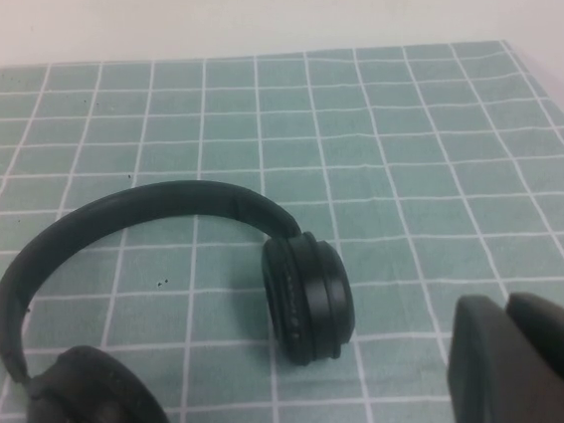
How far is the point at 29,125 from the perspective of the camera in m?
0.514

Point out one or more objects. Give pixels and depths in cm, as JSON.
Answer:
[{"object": "headphones", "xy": [305, 298], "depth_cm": 29.9}]

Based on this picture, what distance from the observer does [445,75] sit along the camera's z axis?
0.588m

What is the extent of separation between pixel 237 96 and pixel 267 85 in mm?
34

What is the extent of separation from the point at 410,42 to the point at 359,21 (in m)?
0.060

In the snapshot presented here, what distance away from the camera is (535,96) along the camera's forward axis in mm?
561

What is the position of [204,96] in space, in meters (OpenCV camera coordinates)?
(-0.072, -0.107, 0.556)

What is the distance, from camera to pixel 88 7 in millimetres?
560

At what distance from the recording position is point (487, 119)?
20.91 inches

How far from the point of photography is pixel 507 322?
101mm

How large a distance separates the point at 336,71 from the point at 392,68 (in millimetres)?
55

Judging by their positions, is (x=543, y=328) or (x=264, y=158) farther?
(x=264, y=158)

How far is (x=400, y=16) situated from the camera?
601 millimetres

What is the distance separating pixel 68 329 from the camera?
352 millimetres

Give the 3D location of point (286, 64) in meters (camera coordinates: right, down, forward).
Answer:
(0.005, -0.146, 0.602)

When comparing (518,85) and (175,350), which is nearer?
(175,350)

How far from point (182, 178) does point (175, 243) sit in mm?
73

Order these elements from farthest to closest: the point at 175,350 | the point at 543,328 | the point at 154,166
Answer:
the point at 154,166
the point at 175,350
the point at 543,328
